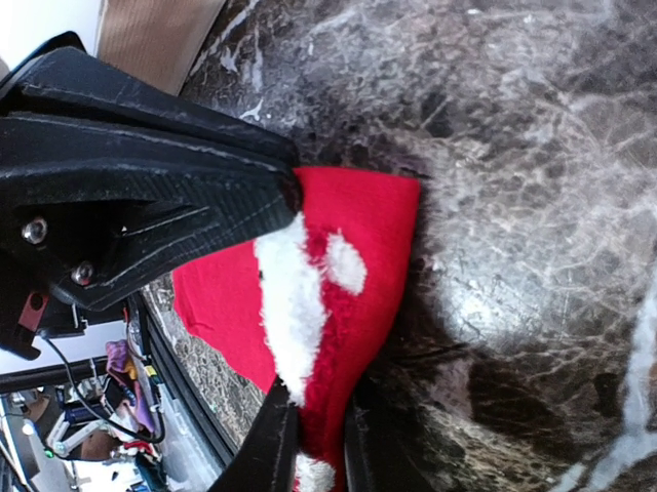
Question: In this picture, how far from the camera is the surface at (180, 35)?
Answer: 5.5 in.

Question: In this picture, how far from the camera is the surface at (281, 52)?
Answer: 4.0 in.

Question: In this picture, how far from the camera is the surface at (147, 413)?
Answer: 17.8 in.

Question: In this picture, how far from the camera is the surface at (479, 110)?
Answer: 2.2 in.

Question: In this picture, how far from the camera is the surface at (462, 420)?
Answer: 2.6 in.

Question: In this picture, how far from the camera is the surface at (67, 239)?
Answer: 3.0 in.

